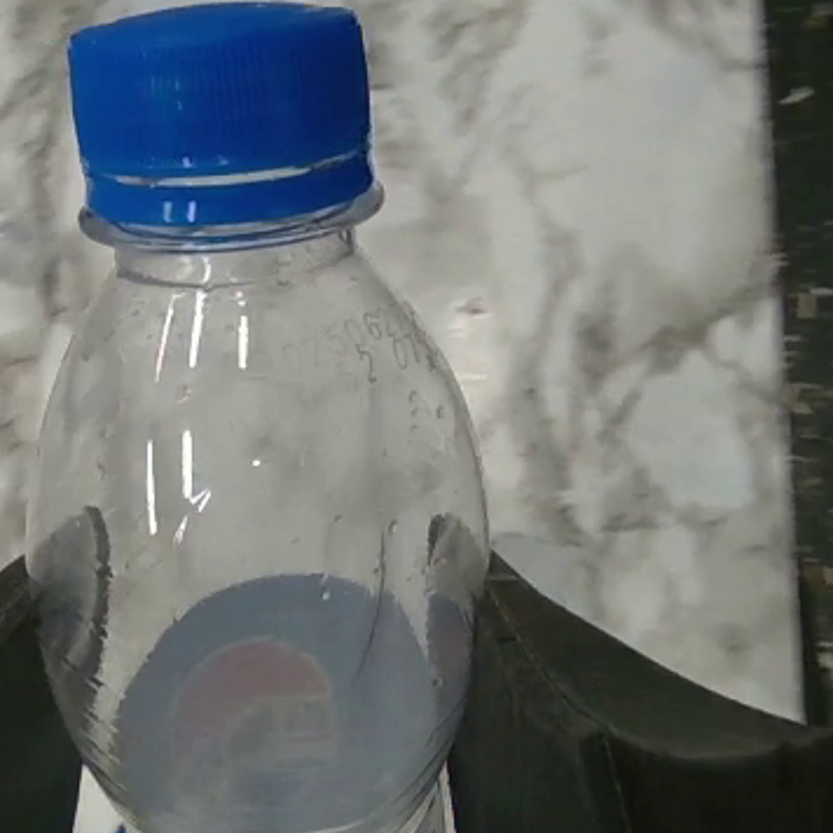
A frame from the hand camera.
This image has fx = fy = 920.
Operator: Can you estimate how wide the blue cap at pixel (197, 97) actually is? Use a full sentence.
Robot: Width-wise, the blue cap at pixel (197, 97) comes in at 2.9 cm.
